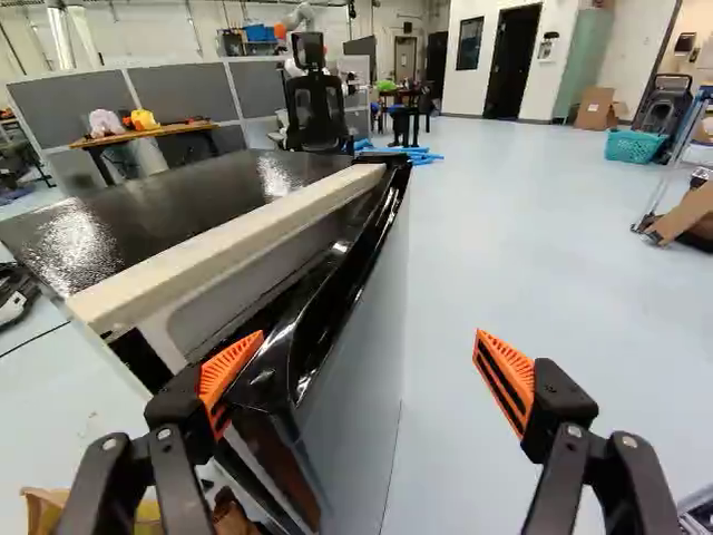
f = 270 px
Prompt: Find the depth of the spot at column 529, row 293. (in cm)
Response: 134.1 centimetres.

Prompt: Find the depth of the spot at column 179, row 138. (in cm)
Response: 249.7 centimetres.

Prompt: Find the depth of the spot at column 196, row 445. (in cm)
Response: 11.2 centimetres.

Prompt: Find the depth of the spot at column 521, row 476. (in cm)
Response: 71.2 centimetres.

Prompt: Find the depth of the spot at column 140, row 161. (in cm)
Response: 250.6 centimetres.

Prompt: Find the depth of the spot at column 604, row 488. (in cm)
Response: 10.2 centimetres.

